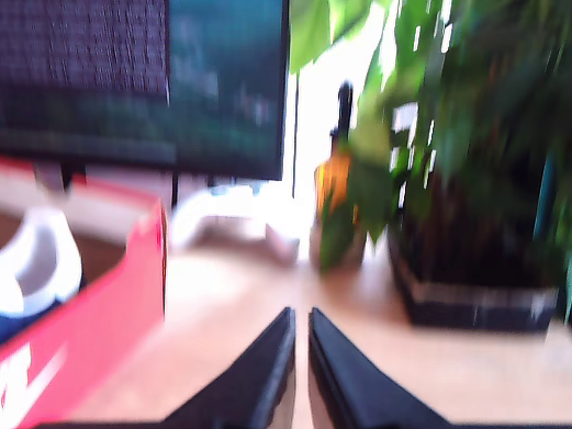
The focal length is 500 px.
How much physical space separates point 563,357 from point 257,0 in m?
0.377

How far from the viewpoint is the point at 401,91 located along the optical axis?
0.398 meters

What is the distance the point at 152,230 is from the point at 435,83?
245 mm

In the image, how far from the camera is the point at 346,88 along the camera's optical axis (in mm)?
493

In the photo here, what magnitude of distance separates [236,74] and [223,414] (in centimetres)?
36.8

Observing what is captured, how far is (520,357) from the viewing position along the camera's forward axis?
15.84 inches

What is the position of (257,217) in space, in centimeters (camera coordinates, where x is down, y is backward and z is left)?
(0.4, -56.6, 3.2)

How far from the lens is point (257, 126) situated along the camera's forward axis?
0.425m

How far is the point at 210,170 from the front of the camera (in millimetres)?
446

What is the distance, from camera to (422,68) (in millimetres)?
396

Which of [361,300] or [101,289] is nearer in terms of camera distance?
[101,289]

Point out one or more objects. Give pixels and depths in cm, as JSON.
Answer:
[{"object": "shoe", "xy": [2, 280], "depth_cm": 31.7}]

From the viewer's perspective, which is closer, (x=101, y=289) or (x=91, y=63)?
(x=101, y=289)

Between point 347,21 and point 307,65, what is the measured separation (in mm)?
51

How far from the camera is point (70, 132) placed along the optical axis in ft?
1.521

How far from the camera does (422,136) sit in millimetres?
405

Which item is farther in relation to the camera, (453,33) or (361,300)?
(361,300)

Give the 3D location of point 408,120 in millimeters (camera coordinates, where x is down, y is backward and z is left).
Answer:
(-76, -401, -99)
